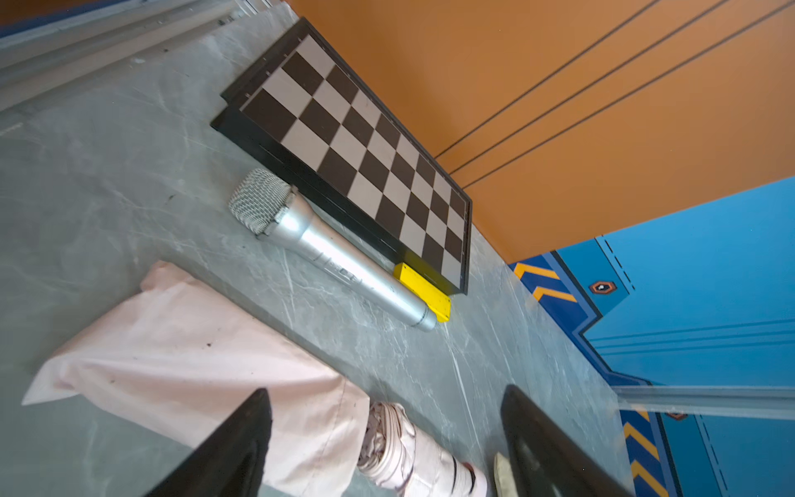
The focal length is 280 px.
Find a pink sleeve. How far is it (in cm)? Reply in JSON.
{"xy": [194, 366], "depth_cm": 16.7}
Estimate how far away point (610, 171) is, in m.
0.401
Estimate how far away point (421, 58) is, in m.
0.373
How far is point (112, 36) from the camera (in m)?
0.239
